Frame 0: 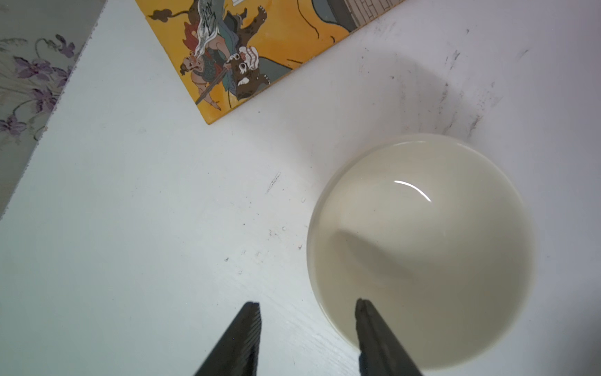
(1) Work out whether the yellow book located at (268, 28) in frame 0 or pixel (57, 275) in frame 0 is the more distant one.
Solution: pixel (57, 275) in frame 0
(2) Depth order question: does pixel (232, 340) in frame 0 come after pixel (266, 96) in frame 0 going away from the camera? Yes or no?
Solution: no
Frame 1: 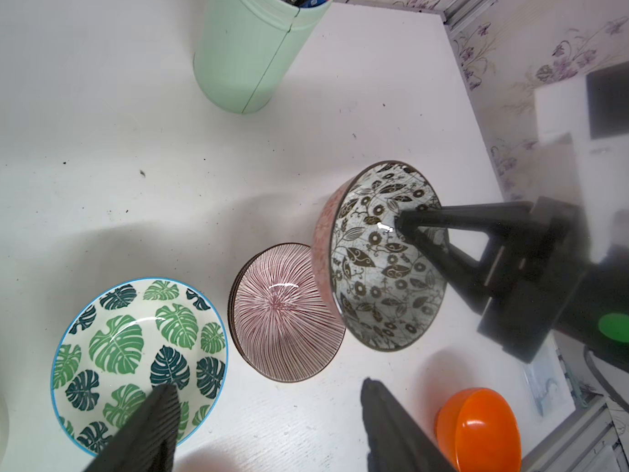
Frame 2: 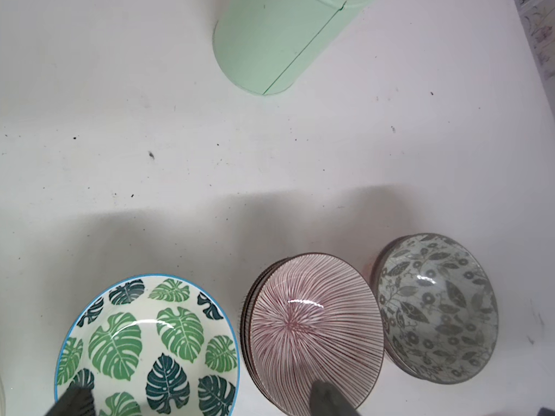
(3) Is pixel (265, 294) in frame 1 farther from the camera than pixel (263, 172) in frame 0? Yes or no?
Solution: yes
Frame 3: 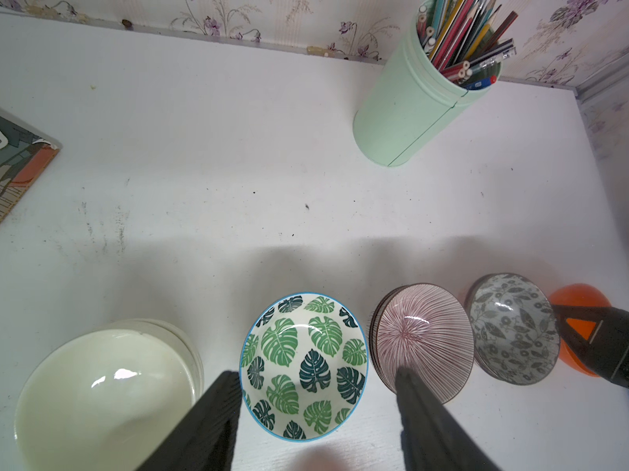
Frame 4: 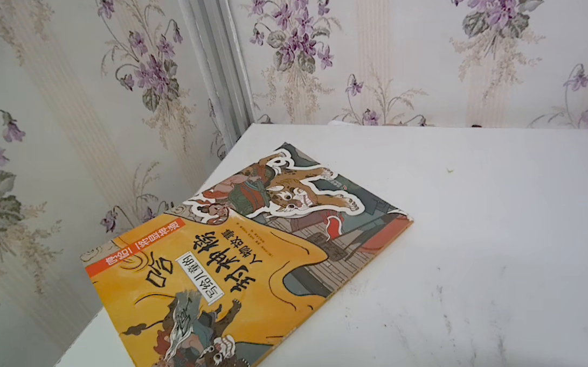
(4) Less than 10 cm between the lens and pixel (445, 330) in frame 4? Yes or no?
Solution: no
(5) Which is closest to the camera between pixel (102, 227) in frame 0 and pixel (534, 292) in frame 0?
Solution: pixel (534, 292) in frame 0
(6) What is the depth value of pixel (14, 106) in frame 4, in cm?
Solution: 28.8
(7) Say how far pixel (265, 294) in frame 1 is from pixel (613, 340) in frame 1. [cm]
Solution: 24.2
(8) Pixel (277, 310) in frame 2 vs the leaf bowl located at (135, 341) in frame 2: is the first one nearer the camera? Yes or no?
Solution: no
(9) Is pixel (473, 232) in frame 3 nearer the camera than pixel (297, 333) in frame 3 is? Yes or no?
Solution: no
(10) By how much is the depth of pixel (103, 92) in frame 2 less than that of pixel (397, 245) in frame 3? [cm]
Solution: 5.3
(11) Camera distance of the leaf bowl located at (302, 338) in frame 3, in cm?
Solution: 29.4
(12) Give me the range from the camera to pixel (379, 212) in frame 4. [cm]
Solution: 31.6
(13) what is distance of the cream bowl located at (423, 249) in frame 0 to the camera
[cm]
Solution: 17.0
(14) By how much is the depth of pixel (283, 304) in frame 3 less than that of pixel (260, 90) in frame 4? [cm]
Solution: 26.8
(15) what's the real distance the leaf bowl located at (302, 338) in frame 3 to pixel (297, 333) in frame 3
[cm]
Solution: 0.7
